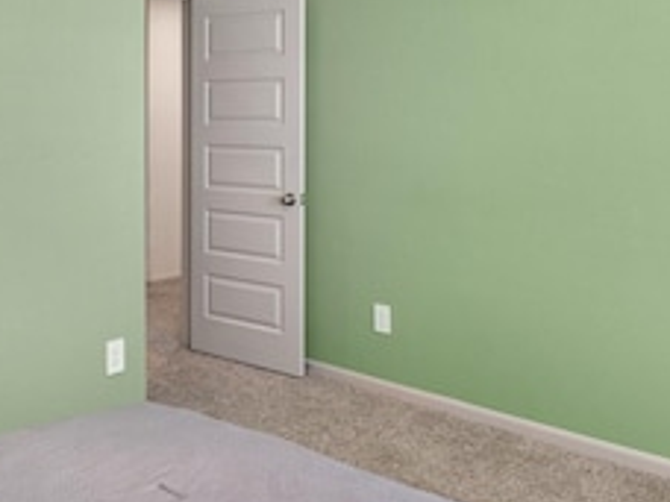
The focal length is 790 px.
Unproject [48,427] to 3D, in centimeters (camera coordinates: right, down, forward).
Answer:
(-69, 40, 188)

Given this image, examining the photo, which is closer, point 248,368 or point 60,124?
point 60,124

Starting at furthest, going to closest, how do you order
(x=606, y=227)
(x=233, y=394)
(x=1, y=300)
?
1. (x=233, y=394)
2. (x=606, y=227)
3. (x=1, y=300)

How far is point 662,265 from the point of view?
3.30 meters

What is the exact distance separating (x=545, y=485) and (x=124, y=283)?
1814 millimetres

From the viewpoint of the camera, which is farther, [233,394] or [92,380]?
[233,394]

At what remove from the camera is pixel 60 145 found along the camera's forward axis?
9.86 feet

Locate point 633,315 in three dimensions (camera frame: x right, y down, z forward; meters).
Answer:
(1.15, 0.22, 3.40)

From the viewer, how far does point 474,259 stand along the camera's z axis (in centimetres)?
380

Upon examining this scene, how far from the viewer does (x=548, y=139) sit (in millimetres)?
3491

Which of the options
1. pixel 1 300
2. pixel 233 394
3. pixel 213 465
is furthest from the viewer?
pixel 233 394

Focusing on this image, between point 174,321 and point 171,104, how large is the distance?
215 cm

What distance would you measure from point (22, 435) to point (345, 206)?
8.48ft

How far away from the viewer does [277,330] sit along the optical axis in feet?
14.4

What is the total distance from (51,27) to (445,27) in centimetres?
183

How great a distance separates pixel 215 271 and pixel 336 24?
157cm

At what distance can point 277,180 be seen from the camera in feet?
13.9

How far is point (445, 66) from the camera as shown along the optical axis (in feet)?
12.2

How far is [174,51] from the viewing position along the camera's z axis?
6.65m

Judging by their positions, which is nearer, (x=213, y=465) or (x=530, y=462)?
(x=213, y=465)

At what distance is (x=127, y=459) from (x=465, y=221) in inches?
94.4

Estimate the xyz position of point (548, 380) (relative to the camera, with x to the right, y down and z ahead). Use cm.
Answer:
(87, 51, 366)

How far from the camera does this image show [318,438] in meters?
3.59
